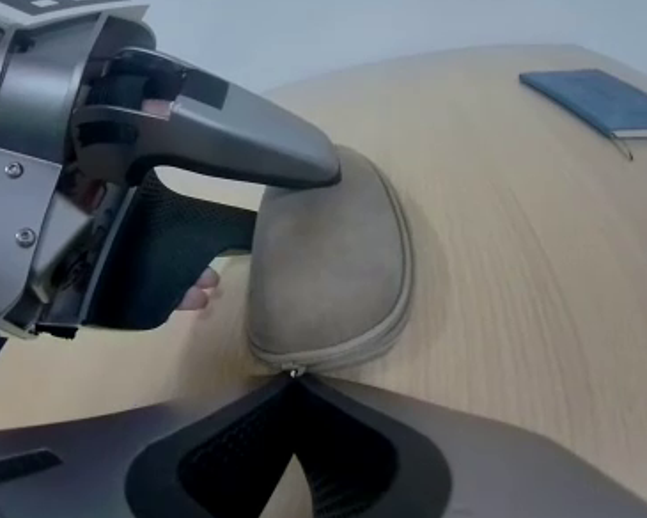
the surface at (185, 55) ↔ the surface at (373, 132) distance: 89cm.
the surface at (140, 236) ↔ the surface at (73, 352) distance: 20cm.
the surface at (438, 309) ↔ the surface at (516, 176) distance: 14cm.
